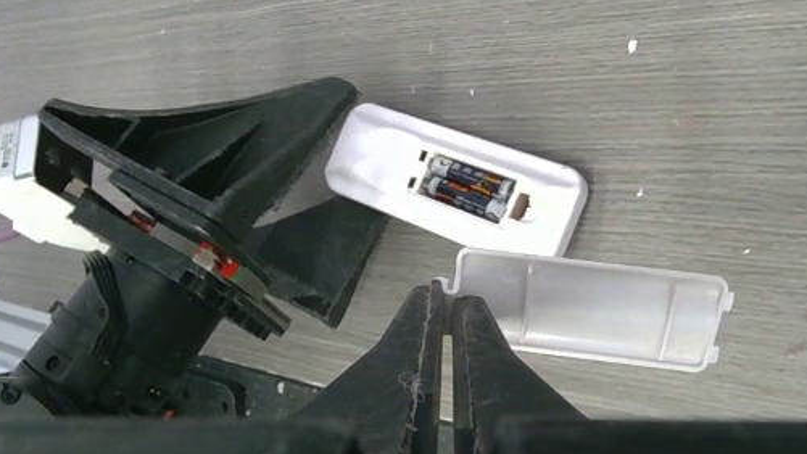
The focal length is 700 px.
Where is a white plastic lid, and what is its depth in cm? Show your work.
Location: (587, 309)
Edge pixels: (450, 293), (717, 325)
Span in pixels = sqrt((717 - 450)^2 + (325 - 293)^2) = 269 px
Physical span ≈ 5.5 cm
Depth = focal length * physical span / span in pixels = 700 * 5.5 / 269 = 14.3 cm
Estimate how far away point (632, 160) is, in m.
0.30
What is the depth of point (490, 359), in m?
0.10
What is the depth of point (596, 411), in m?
0.33
